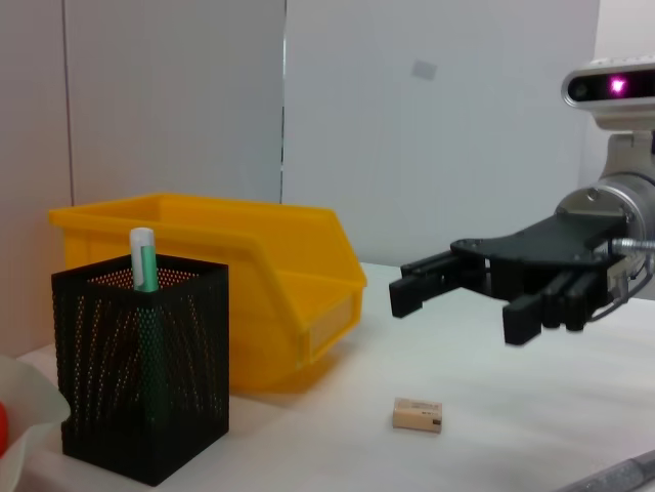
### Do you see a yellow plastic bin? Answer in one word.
Yes

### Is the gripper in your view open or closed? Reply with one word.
Open

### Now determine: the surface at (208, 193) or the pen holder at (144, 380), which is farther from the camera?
surface at (208, 193)

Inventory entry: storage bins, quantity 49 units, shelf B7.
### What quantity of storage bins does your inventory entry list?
The entry lists 49 units of storage bins.

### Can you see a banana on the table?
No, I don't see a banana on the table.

